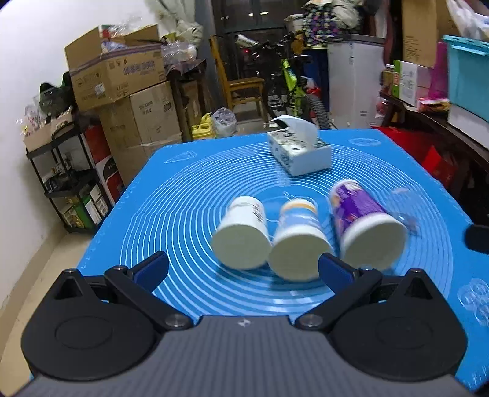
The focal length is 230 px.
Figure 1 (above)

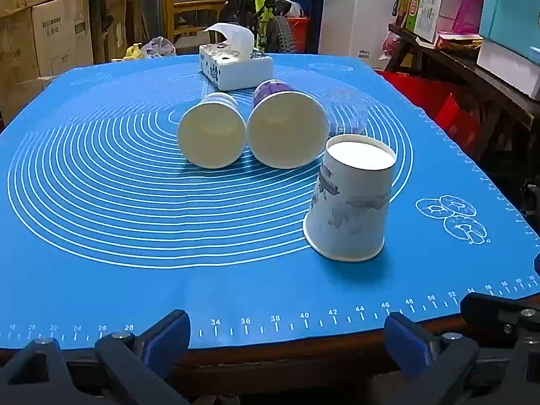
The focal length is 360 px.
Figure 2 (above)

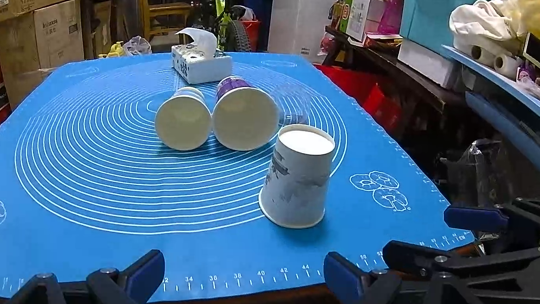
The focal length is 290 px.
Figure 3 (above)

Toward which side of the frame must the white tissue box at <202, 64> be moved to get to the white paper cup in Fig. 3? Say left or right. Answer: Right
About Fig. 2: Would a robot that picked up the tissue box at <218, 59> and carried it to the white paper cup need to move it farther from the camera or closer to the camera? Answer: Closer
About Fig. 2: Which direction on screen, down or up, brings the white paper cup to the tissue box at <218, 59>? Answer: Up
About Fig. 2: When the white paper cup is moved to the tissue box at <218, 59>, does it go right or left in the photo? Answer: Left
